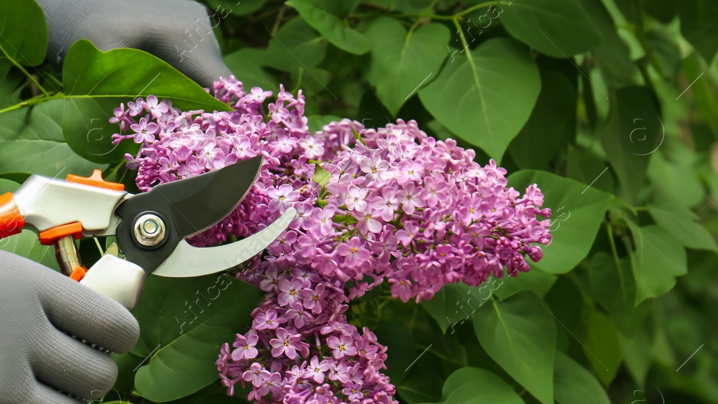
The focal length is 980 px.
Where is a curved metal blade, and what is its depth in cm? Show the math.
Location: (222, 253)
Endpoints: (155, 275), (297, 214)
Span in pixels = √((297 - 155)² + (275 - 214)²) = 155 px
Physical span ≈ 6.8 cm
Depth = focal length · physical span / span in pixels = 980 · 6.8 / 155 = 43.0 cm
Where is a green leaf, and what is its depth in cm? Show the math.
Location: (131, 77)
Endpoints: (66, 62), (229, 105)
Span in pixels = √((229 - 66)² + (105 - 62)²) = 169 px
Physical span ≈ 7.9 cm
Depth = focal length · physical span / span in pixels = 980 · 7.9 / 169 = 45.8 cm
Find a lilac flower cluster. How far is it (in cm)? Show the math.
Location: (335, 241)
Endpoints: (134, 101), (420, 299)
Span in pixels = √((420 - 134)² + (299 - 101)²) = 348 px
Physical span ≈ 15.7 cm
Depth = focal length · physical span / span in pixels = 980 · 15.7 / 348 = 44.2 cm
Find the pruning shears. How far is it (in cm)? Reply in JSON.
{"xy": [134, 237], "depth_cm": 42.5}
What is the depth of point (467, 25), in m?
0.597
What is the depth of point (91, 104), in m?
0.472
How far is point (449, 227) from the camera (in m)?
0.436
